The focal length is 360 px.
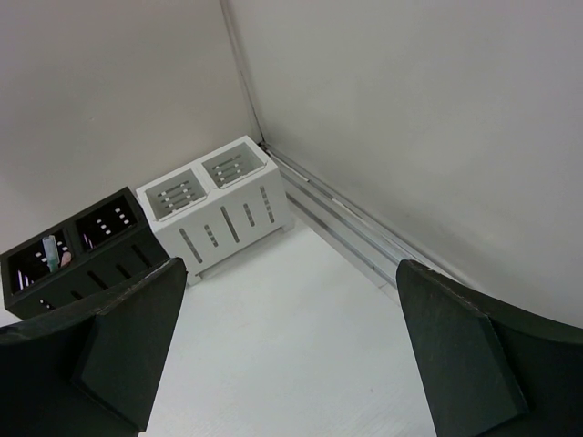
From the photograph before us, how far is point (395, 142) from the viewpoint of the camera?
47.5 centimetres

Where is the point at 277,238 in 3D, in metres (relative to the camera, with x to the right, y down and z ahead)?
(-0.018, 0.034, 0.580)

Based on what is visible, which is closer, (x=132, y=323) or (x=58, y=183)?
(x=132, y=323)

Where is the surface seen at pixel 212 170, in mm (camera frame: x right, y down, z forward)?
(-116, -71, 550)

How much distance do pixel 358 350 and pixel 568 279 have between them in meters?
0.241

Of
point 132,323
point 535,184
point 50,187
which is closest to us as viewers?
point 132,323

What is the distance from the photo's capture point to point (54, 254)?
17.93 inches

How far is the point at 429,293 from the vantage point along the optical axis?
0.371 feet

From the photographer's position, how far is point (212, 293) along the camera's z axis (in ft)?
1.747

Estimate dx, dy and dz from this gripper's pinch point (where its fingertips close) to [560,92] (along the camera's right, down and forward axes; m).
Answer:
(0.219, -0.121, 0.136)

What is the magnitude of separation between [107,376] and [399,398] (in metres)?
0.385

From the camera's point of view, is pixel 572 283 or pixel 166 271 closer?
pixel 166 271

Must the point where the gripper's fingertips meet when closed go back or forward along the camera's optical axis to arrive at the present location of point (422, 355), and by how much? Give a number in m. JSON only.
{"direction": "back", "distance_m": 0.028}

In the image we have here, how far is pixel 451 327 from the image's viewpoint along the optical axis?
0.098 meters

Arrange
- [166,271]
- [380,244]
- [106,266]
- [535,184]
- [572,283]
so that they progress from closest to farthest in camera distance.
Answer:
[166,271] < [535,184] < [572,283] < [106,266] < [380,244]

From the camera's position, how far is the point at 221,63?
2.242ft

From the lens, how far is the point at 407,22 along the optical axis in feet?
1.184

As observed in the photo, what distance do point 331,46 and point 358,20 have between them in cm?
6.7

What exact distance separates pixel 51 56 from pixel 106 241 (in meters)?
0.298

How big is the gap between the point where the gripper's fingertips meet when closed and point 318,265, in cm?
38.8

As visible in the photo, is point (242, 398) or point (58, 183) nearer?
point (242, 398)

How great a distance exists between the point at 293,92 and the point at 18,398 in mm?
602

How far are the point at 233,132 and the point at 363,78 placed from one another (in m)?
0.391

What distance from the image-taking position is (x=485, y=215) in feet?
1.383

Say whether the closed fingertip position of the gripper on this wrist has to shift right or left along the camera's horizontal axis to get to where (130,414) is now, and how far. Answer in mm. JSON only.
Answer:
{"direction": "left", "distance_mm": 45}

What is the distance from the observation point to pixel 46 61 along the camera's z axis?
0.519 m

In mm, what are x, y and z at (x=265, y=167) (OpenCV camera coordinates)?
(-31, -69, 497)
